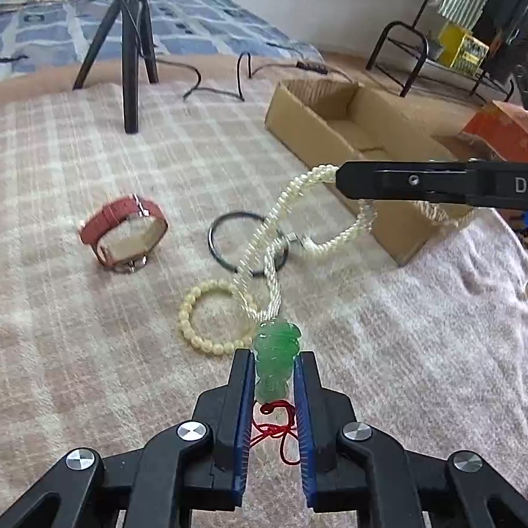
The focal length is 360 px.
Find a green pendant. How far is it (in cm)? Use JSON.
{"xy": [278, 338], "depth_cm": 12.1}
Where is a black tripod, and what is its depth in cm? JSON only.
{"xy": [131, 0], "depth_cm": 29.6}
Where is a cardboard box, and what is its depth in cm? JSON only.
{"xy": [379, 128], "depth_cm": 48.6}
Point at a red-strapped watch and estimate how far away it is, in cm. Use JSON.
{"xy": [128, 255], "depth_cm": 26.3}
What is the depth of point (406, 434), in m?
0.24
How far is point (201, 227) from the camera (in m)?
0.31
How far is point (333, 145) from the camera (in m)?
0.36
